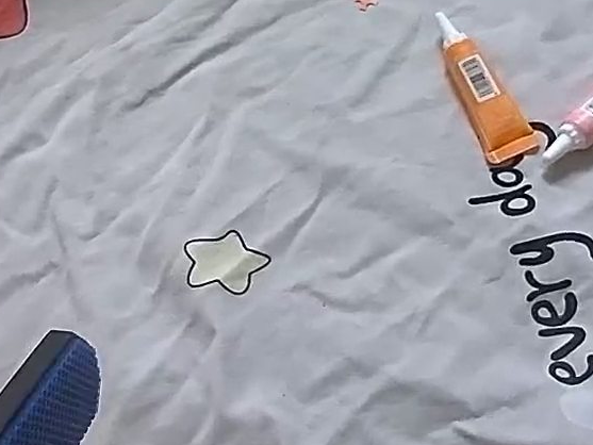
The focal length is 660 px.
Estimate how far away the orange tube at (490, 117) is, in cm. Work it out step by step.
Actual span ~ 6.2 cm
Opposite edges: (441, 48), (521, 159)
Span in the image = sqrt((521 - 441)**2 + (159 - 48)**2) = 137 px
Distance = focal length * actual span / span in the image = 660 * 6.2 / 137 = 29.9 cm
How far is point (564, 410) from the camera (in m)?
0.228
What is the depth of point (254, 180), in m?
0.280
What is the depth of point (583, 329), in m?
0.244
